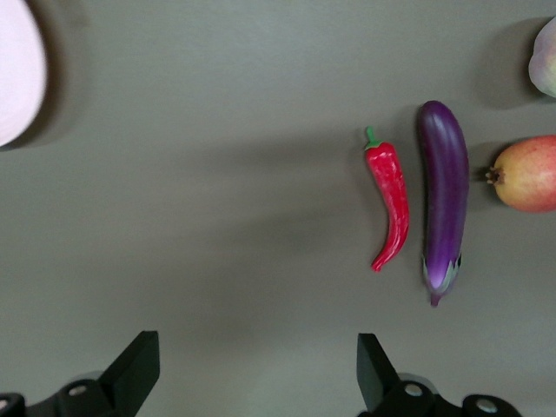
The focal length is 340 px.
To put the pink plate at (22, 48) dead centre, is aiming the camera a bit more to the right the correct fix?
no
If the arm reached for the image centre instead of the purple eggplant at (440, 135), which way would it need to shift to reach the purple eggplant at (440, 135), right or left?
right
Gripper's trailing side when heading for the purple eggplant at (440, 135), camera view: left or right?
left
